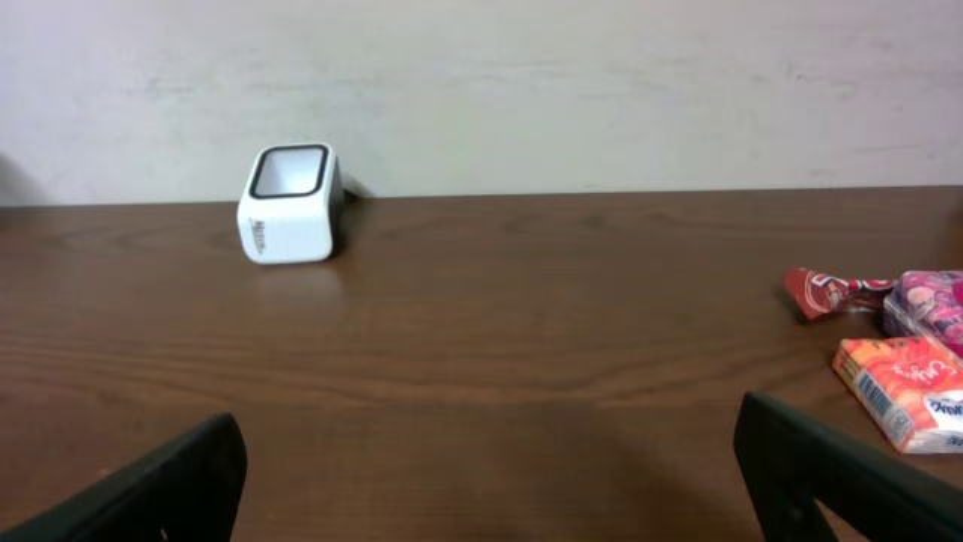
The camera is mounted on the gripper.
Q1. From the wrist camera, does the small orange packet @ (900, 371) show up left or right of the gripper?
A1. Right.

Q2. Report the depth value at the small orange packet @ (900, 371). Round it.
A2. 29 cm.

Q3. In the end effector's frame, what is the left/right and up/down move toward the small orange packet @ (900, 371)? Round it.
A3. Right: 25 cm, down: 11 cm.

